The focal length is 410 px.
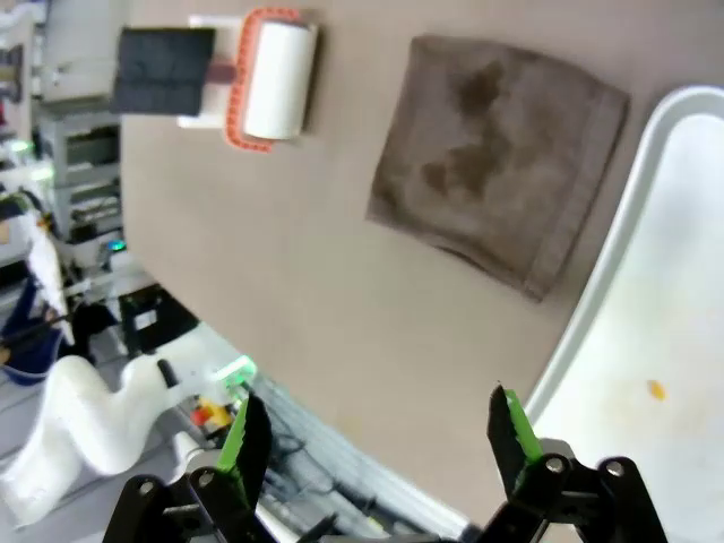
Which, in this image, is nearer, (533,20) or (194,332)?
(533,20)

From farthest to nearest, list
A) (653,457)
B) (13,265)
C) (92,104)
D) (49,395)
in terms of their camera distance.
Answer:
(13,265) → (92,104) → (49,395) → (653,457)

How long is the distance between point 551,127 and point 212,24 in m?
0.295

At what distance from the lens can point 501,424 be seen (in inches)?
4.71

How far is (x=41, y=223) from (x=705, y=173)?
93.82 inches

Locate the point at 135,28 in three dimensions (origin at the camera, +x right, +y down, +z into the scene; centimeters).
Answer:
(-19.4, -21.5, 27.0)

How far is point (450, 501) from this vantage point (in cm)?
41.5

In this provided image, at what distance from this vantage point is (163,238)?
2.065ft

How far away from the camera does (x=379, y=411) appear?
0.437 meters

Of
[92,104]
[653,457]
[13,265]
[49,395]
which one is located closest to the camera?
[653,457]

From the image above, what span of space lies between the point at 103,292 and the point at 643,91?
2440 mm

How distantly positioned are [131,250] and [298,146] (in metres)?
0.521

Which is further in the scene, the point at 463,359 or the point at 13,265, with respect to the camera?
the point at 13,265

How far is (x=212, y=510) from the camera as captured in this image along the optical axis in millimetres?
81

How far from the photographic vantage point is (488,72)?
25.7 centimetres

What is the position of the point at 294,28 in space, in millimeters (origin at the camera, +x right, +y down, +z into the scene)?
(-56, -209, 298)

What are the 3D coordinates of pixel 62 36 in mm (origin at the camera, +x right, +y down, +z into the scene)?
(-2982, -2427, 2814)

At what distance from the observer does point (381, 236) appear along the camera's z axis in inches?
14.49

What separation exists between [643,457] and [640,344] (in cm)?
10.8

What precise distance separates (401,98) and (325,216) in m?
0.142

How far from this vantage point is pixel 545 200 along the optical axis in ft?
0.850

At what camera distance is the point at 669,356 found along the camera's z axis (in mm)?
239

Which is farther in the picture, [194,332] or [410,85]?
[194,332]
